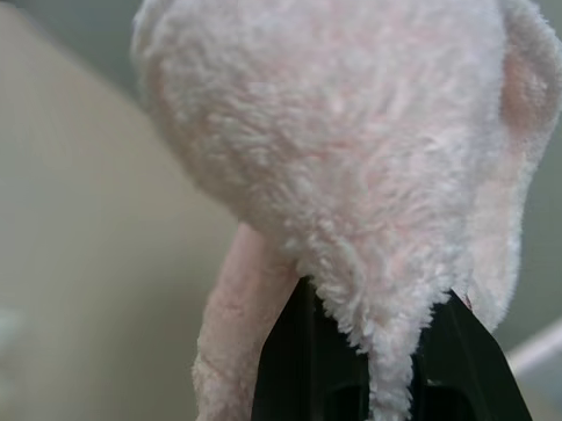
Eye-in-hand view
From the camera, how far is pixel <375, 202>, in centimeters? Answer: 6.2 cm.
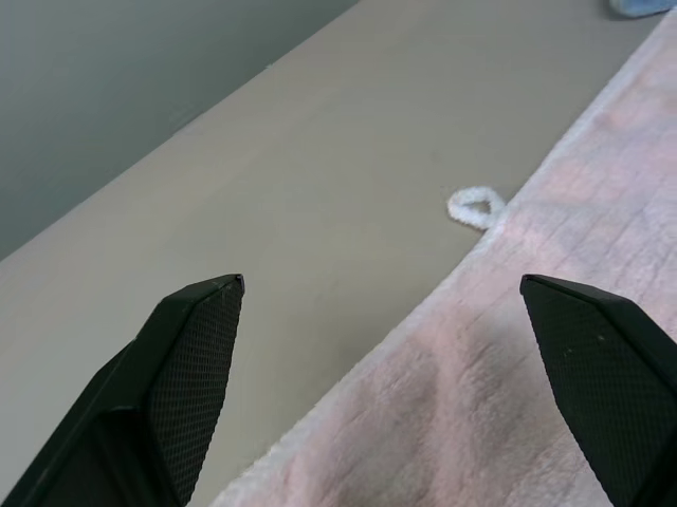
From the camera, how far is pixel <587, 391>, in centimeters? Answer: 7.7 cm.
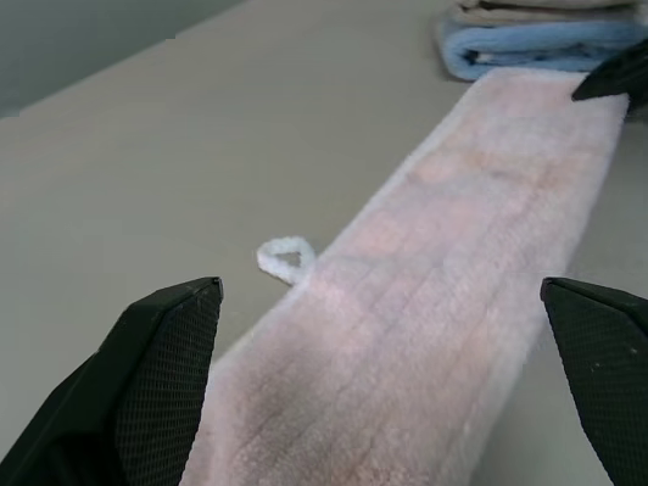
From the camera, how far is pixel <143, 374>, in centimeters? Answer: 6.5 cm.
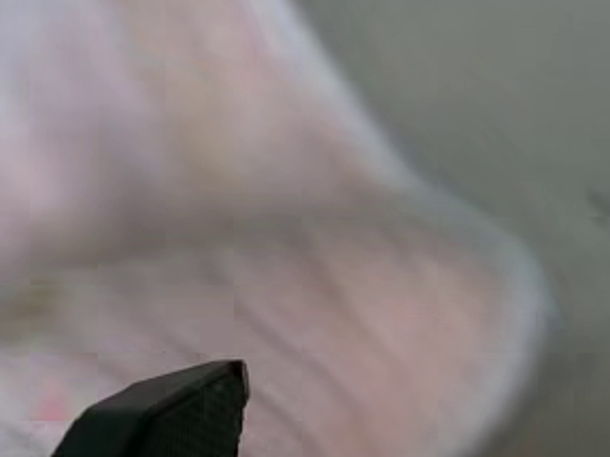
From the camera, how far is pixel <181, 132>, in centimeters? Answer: 18.4 cm.
